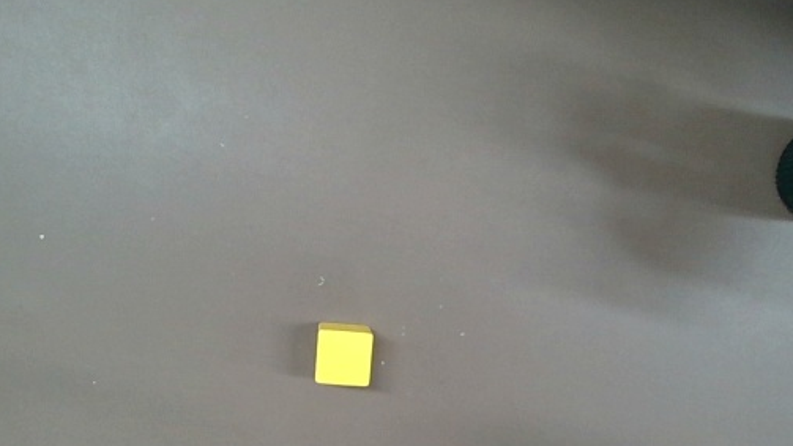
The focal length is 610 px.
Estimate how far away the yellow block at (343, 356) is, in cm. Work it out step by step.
True size ≈ 5.4 cm
Edges: (342, 385), (346, 326)
Size in pixels = √((346 − 342)² + (385 − 326)²) = 59 px
Depth = focal length × true size ÷ size in pixels = 610 × 5.4 ÷ 59 = 55.8 cm
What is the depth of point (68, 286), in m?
0.58
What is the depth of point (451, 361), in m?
0.60
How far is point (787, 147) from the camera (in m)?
0.59
